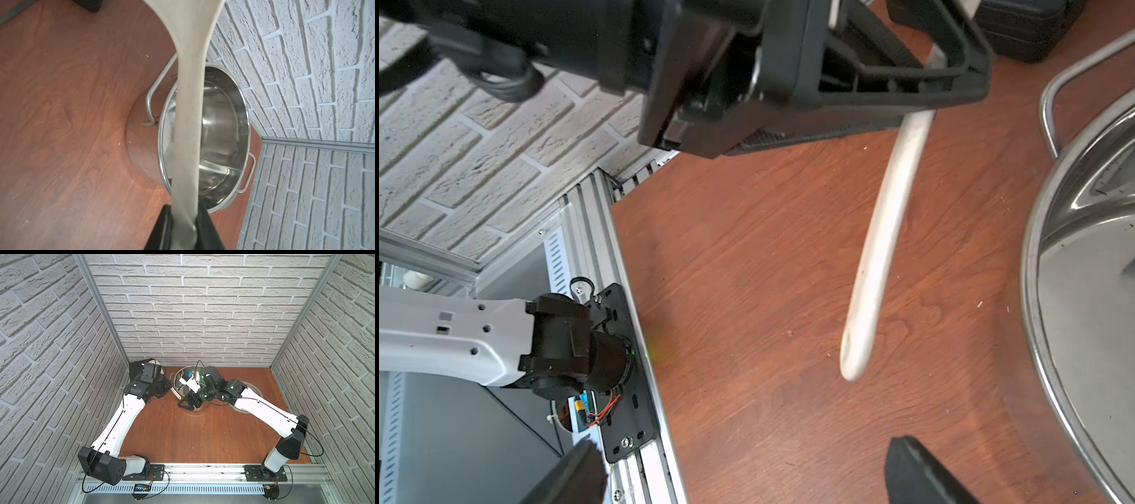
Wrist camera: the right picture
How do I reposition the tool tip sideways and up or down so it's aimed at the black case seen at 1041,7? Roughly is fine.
266 mm to the right, then 121 mm up
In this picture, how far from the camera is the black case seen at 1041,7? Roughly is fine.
Roughly 344 mm
